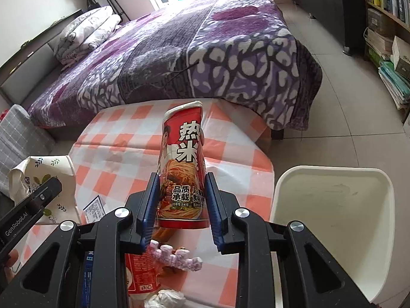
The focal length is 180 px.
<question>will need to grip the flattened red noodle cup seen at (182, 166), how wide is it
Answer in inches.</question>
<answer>Roughly 1.2 inches.</answer>
